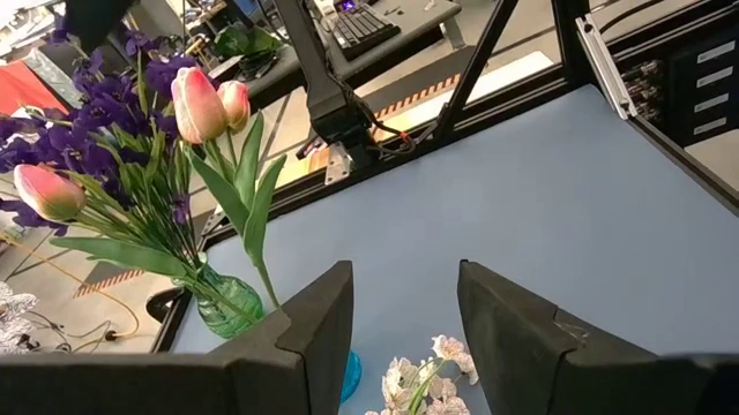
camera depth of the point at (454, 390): 332 millimetres
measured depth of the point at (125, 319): 2403 millimetres
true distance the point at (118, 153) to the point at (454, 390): 347 millimetres
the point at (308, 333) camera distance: 64 millimetres
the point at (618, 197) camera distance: 405 millimetres
